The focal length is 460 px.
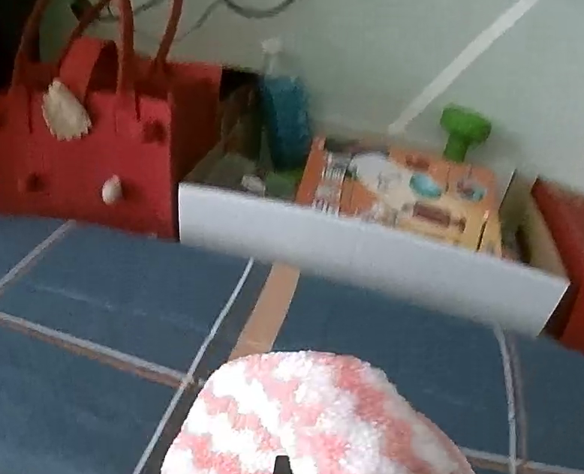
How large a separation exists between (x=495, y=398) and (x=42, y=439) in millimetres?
329

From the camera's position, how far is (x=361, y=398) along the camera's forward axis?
0.104 metres

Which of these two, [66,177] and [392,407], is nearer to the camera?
[392,407]

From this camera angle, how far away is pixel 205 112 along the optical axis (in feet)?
1.658

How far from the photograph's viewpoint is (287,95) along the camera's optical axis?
0.644 meters

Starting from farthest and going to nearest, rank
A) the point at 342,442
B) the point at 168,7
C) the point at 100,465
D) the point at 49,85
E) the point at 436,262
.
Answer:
the point at 168,7, the point at 49,85, the point at 436,262, the point at 100,465, the point at 342,442

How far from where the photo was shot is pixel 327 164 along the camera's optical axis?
55.2 cm

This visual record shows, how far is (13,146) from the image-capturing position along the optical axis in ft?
1.570

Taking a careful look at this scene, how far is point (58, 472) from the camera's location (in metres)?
0.223

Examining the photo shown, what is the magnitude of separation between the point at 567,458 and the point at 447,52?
56.0cm

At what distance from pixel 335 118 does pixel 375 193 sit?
0.774 feet

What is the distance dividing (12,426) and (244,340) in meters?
0.179

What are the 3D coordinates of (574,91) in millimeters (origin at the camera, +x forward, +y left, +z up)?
(592, -418, 250)

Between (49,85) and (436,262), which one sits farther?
(49,85)

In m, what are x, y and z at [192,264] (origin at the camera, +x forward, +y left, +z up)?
(0.410, 0.089, -0.023)

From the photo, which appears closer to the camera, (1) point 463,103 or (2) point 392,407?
(2) point 392,407

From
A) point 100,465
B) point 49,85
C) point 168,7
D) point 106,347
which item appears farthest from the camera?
point 168,7

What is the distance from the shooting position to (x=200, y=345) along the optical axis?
0.327 meters

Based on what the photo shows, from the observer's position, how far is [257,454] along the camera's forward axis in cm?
10.2

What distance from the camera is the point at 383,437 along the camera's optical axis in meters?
0.095

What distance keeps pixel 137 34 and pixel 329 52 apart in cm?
29.6

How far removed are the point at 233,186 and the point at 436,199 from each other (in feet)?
0.754

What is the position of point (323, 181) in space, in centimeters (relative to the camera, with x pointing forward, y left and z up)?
(53.2, -3.5, 6.5)
